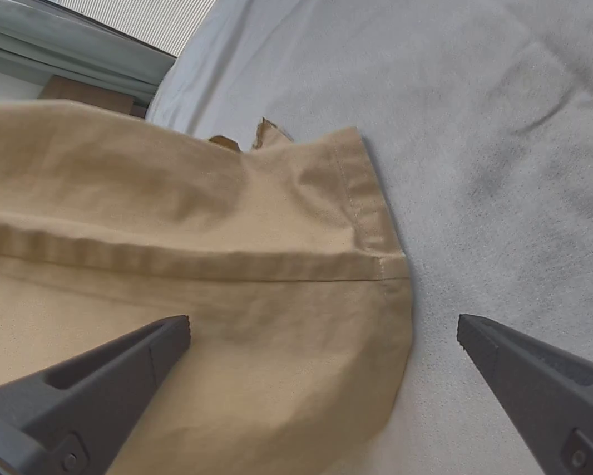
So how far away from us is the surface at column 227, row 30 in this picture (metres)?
About 0.49 metres from the camera.
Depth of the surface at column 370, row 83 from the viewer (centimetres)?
It's 18 centimetres away.
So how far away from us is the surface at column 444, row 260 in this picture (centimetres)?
About 13 centimetres from the camera.
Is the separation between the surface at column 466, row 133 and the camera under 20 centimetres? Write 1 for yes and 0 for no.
1
